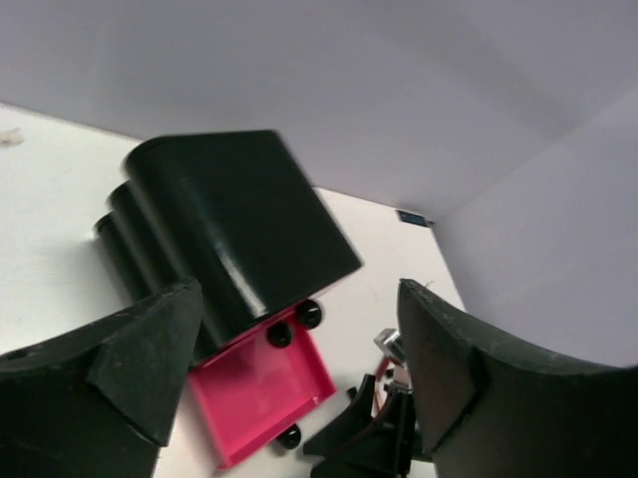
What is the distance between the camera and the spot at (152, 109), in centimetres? 52.8 centimetres from the camera.
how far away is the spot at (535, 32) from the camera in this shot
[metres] Somewhere near 0.555 metres.
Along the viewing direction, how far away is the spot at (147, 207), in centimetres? Close to 34.4 centimetres.
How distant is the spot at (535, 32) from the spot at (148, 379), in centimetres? Just about 67.4 centimetres.
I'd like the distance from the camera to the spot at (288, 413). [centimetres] About 48.0 centimetres.
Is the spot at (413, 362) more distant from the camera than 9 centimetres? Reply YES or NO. YES
